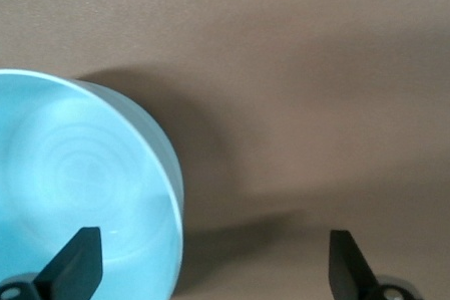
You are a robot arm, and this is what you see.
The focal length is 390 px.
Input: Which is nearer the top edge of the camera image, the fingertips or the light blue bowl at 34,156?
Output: the light blue bowl at 34,156
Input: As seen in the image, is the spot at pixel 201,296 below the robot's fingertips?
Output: yes
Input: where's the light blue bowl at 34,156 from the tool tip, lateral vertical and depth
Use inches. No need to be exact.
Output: left 4 / up 1 / forward 1
